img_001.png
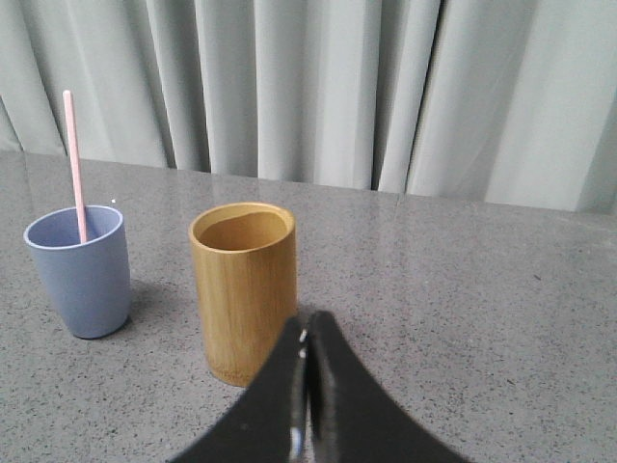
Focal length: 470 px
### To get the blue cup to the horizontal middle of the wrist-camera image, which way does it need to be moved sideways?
Right

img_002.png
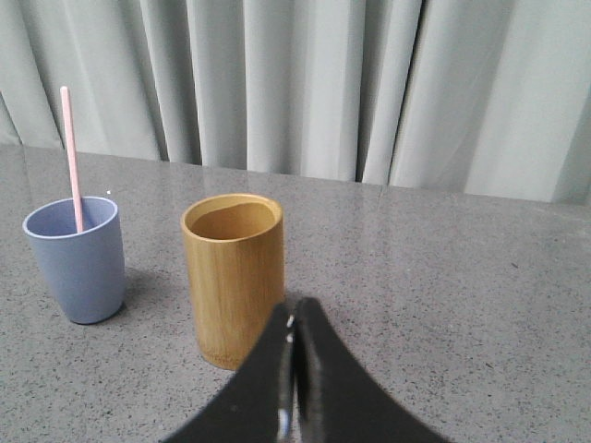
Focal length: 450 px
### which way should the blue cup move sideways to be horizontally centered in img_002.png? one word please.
Right

